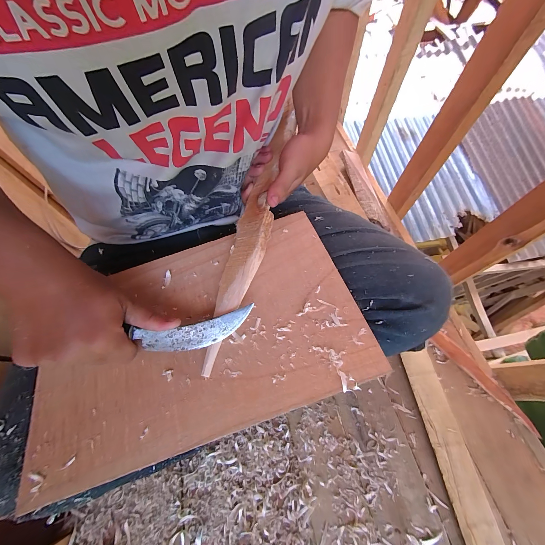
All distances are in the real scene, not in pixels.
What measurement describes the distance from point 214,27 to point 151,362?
0.280 metres

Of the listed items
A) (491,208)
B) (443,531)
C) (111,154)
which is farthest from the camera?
(491,208)

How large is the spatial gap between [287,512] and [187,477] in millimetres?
159

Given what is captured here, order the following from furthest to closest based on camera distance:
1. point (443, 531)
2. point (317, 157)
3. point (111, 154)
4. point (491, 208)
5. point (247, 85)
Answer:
point (491, 208) → point (443, 531) → point (317, 157) → point (111, 154) → point (247, 85)

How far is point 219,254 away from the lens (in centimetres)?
28.9

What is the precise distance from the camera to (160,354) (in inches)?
9.34

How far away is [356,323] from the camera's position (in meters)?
0.235

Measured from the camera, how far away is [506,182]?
161.1cm

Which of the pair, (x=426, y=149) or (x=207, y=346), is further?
(x=426, y=149)

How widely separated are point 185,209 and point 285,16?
0.199 meters

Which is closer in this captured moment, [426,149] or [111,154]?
[111,154]

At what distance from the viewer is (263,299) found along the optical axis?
258mm

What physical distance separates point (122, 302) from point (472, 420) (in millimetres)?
539

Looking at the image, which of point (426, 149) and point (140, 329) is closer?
point (140, 329)

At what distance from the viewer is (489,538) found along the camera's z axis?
1.040 ft

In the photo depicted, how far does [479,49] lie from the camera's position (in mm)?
328

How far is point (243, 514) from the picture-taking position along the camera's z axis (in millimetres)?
349

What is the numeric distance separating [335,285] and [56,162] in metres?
0.340

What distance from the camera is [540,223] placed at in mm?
311

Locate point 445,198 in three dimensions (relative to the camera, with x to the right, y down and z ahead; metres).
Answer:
(1.119, -0.480, 1.544)

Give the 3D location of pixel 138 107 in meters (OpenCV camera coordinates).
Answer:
(-0.108, -0.133, 0.194)

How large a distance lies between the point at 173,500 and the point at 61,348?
1.088 feet

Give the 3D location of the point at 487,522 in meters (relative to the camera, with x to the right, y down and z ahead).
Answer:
(0.290, 0.337, 0.323)
